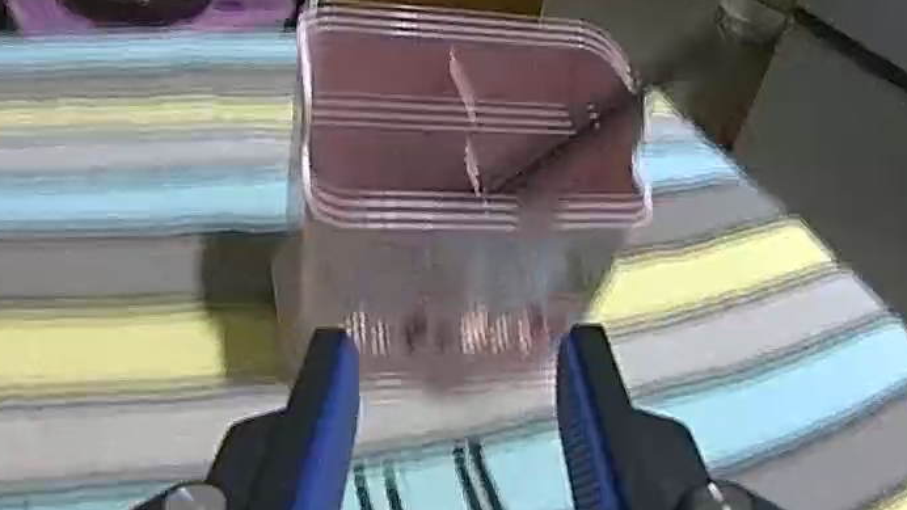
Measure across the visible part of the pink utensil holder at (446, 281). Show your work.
True size ≈ 17.3 cm
Edge pixels: (450, 383), (482, 15)
Apparent size = sqrt((482 - 450)^2 + (383 - 15)^2) = 369 px
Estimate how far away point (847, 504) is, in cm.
33.7
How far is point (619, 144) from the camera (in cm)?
35.9
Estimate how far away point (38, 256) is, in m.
0.372
